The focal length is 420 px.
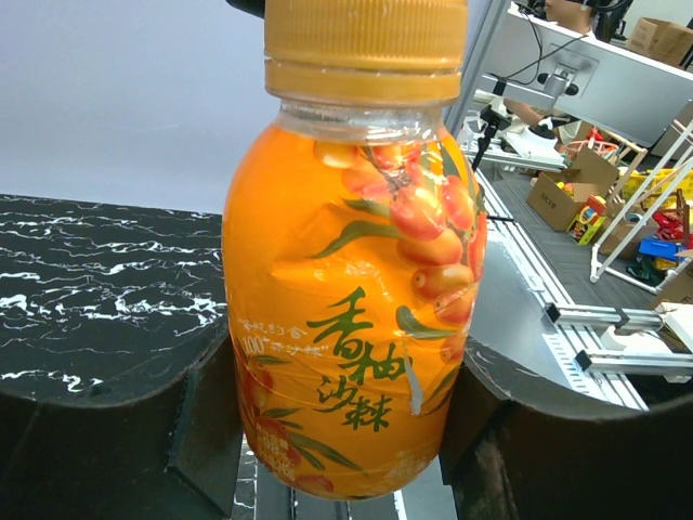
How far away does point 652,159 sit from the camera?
3.02m

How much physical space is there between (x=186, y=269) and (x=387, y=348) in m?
0.69

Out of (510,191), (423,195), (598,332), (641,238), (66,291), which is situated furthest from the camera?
(510,191)

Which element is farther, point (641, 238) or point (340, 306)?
point (641, 238)

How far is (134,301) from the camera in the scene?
638mm

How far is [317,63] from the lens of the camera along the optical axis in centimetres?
7.3

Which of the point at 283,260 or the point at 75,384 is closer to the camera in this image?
the point at 283,260

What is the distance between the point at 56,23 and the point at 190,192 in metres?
0.33

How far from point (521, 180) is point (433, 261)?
3.62 m

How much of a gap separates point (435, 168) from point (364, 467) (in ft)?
0.24

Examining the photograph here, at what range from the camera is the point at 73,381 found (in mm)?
524

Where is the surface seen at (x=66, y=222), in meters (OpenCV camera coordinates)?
(-0.496, -0.073, 0.736)

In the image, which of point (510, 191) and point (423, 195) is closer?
point (423, 195)

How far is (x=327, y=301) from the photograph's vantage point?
3.19 inches

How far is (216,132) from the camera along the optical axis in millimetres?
782

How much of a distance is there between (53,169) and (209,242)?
0.33 metres

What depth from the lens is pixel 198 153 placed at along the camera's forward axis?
0.80m

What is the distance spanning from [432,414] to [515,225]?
106.5 cm

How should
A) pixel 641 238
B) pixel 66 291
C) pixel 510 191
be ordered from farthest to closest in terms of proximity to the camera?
1. pixel 510 191
2. pixel 641 238
3. pixel 66 291

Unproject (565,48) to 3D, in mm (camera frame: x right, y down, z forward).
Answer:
(433, -429, 830)

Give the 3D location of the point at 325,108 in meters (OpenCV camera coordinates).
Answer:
(-0.004, -0.028, 0.076)

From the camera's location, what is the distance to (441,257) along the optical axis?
0.266 feet

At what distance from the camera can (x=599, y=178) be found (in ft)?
9.30
